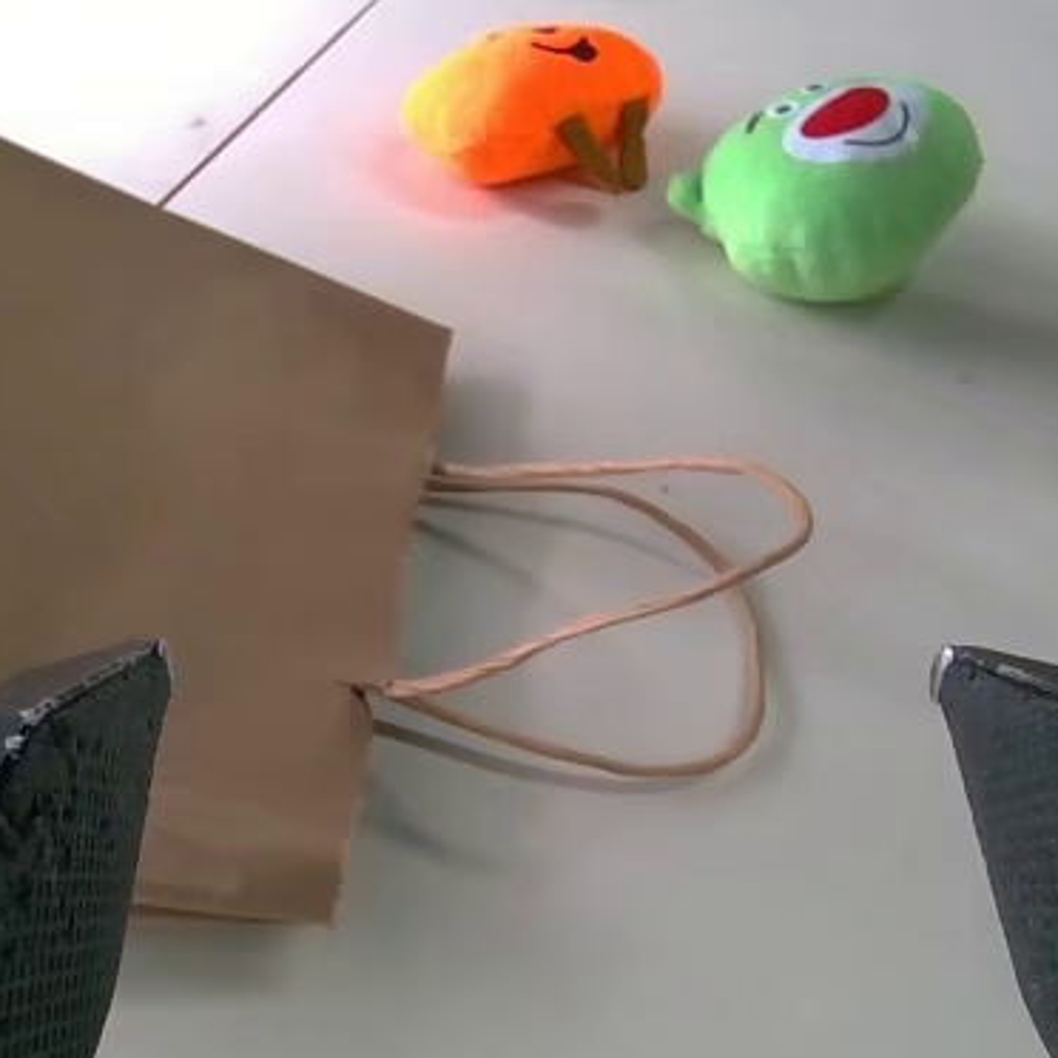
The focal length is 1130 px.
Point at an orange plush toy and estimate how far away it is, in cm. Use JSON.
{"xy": [538, 98], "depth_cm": 37.8}
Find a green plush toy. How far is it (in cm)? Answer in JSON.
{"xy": [829, 191], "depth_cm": 33.7}
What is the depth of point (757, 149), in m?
0.35
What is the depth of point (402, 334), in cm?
32.0
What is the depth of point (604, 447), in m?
0.32
